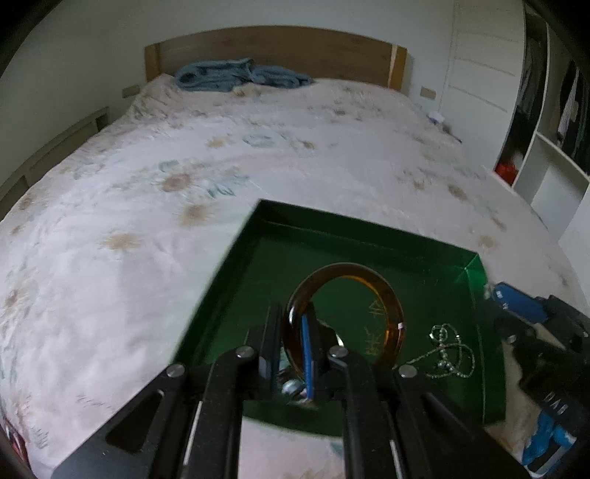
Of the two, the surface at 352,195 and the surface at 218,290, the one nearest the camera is the surface at 218,290.
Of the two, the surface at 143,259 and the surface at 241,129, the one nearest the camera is the surface at 143,259.
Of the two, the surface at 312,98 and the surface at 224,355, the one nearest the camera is the surface at 224,355.
